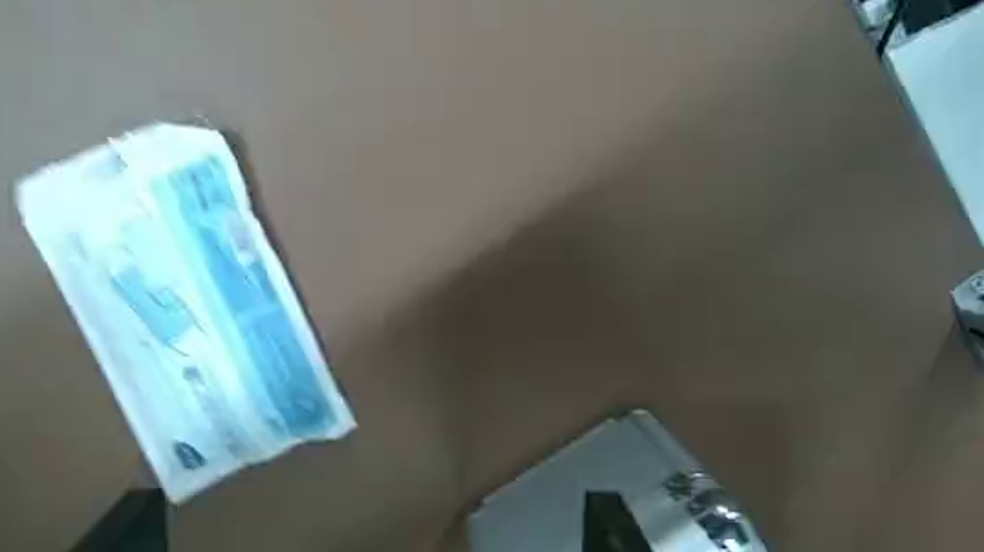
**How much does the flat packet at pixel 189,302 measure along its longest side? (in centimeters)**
24.4 cm

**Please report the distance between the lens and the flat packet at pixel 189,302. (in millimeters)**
476 mm

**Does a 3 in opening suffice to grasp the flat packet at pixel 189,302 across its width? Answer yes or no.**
No

